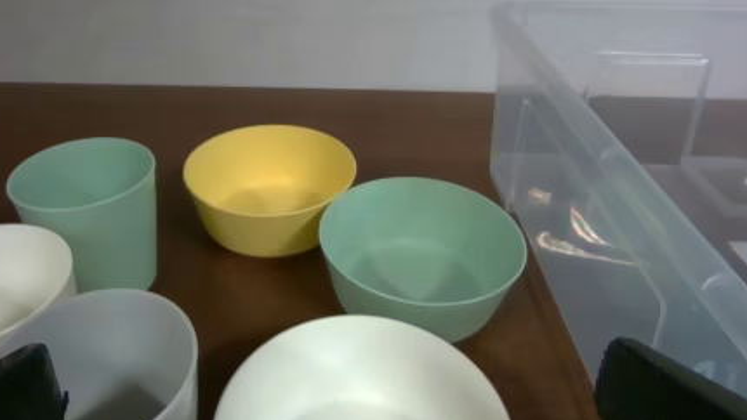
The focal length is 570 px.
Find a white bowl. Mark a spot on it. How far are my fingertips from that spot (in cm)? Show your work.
Where the fingertips would meet: at (330, 373), depth ~ 9.5 cm
White bowl: at (358, 405), depth ~ 27.4 cm
Forward = object depth - fingertip depth = 27.4 - 9.5 = 17.9 cm
Right of the fingertips ~ 1.2 cm
Down from the fingertips ~ 7.9 cm
Distance = sqrt(forward**2 + right**2 + down**2) = sqrt(17.9**2 + 1.2**2 + 7.9**2) = 19.6 cm
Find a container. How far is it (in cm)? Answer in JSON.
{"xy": [690, 143], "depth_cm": 48.2}
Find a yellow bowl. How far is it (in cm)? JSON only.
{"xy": [266, 174], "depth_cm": 44.6}
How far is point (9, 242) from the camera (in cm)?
28.7
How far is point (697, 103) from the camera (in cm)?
46.3
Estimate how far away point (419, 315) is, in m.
0.285
